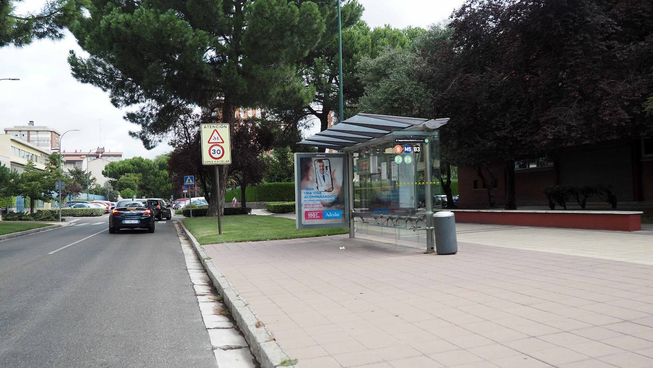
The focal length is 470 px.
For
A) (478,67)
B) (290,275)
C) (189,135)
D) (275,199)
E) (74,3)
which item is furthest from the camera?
(275,199)

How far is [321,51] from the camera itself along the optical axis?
90.9 feet

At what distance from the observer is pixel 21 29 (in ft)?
46.1

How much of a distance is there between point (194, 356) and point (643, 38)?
18.7 metres

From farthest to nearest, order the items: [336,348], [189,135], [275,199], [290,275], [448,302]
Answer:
1. [275,199]
2. [189,135]
3. [290,275]
4. [448,302]
5. [336,348]

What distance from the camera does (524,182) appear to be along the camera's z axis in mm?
30391

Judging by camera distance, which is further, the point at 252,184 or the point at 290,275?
the point at 252,184

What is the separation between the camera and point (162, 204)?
33.7 metres

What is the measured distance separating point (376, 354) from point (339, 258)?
589 centimetres

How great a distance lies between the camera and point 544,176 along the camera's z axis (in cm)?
2881

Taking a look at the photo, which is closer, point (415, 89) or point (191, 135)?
point (415, 89)

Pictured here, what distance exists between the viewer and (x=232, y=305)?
18.6 feet

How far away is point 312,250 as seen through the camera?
1117 cm

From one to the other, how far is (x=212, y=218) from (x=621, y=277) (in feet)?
69.5

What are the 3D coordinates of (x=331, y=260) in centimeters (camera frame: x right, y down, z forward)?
(11, 151, 938)

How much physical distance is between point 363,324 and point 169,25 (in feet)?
56.9

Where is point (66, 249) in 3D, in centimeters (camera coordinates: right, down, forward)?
(-740, 187, 1349)

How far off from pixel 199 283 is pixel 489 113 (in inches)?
644

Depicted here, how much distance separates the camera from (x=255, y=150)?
2984 cm

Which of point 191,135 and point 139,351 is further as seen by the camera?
point 191,135

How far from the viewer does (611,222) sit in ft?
44.8

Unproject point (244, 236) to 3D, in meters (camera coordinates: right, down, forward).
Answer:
(-2.53, 1.60, 14.57)

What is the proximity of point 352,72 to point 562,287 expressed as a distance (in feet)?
79.3
